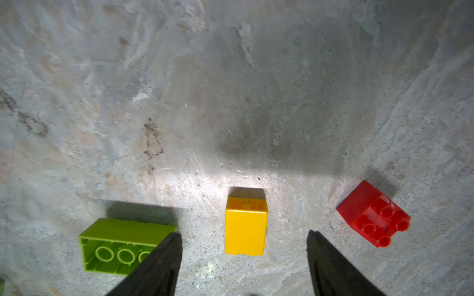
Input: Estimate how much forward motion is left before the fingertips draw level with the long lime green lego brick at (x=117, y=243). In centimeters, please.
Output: about 2.2 cm
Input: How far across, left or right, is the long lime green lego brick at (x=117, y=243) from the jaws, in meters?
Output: left 0.099 m
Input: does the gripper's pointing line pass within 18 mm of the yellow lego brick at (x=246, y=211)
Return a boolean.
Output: true
